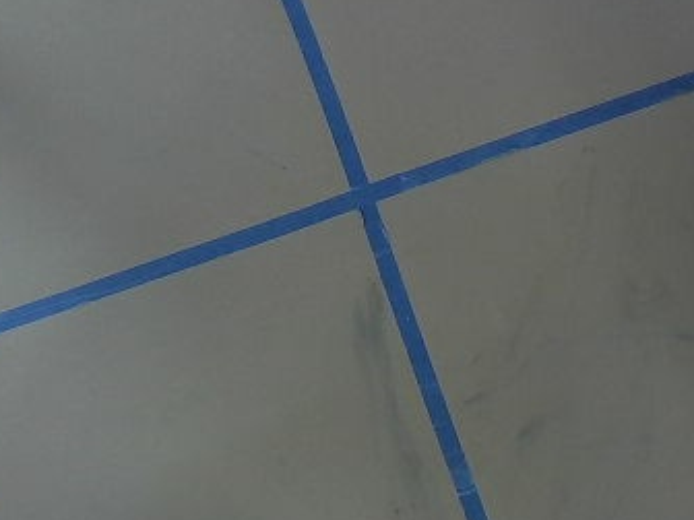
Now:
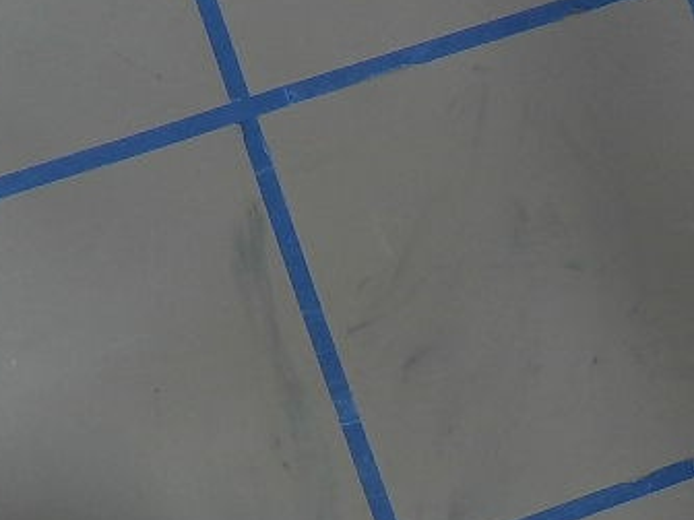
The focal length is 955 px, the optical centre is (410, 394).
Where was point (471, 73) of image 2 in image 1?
[580, 154]
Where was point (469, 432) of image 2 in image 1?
[584, 501]
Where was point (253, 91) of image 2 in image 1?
[371, 179]
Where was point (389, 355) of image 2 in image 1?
[504, 426]
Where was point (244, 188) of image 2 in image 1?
[364, 269]
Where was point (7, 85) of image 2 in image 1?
[147, 180]
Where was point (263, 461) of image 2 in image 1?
out of view
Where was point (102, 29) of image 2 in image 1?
[233, 127]
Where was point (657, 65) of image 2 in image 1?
out of view
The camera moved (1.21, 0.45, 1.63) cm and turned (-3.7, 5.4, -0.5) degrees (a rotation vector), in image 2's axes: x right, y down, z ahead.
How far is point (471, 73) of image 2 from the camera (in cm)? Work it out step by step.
In image 1: (580, 154)
Lens distortion: small
Without the rotation = (580, 154) rotated by (3.7, -5.4, 0.5) degrees = (493, 92)
Parallax in x = 493 − 471 = 22 px
Pixels from centre = 493 − 410 = 83 px
Depth = (focal length × move right − pixels from centre × move ahead) ÷ parallax = (955 × 1.21 − 83 × 1.63) ÷ 22 = (1155.55 − 135.29) ÷ 22 = 1020.26 ÷ 22 = 46.4 cm
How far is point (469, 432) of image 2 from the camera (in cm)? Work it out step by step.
In image 1: (584, 501)
Lens distortion: small
Without the rotation = (584, 501) rotated by (3.7, -5.4, 0.5) degrees = (491, 439)
Parallax in x = 491 − 469 = 22 px
Pixels from centre = 491 − 410 = 81 px
Depth = (focal length × move right − pixels from centre × move ahead) ÷ parallax = (955 × 1.21 − 81 × 1.63) ÷ 22 = (1155.55 − 132.03) ÷ 22 = 1023.52 ÷ 22 = 46.5 cm
